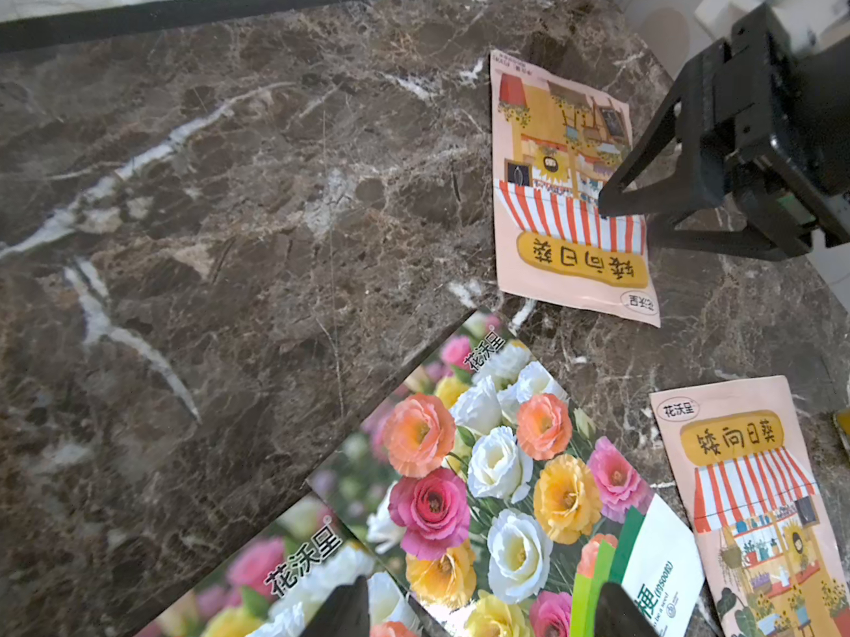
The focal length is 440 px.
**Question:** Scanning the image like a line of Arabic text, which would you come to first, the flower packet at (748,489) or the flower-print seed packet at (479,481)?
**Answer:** the flower packet

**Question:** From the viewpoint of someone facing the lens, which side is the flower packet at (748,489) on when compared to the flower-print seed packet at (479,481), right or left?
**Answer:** left

